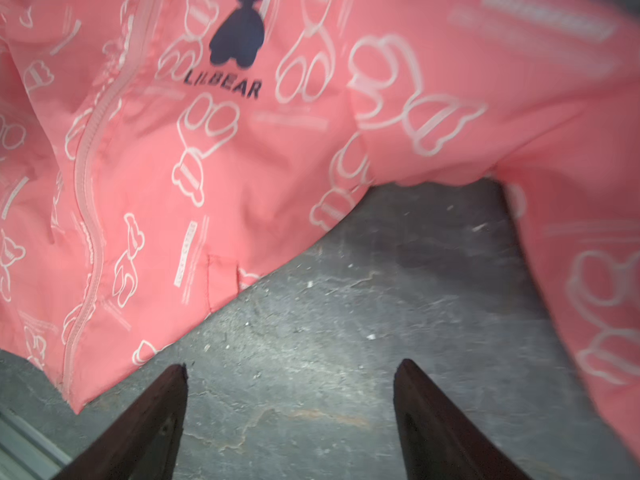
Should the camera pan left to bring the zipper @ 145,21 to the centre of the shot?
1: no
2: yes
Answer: 2: yes
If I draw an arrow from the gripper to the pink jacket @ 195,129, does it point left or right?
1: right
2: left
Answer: 2: left
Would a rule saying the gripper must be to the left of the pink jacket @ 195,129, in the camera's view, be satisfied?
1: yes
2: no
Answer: 2: no
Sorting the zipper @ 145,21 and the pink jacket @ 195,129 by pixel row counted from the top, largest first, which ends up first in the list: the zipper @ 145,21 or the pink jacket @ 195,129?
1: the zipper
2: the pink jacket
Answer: 2: the pink jacket
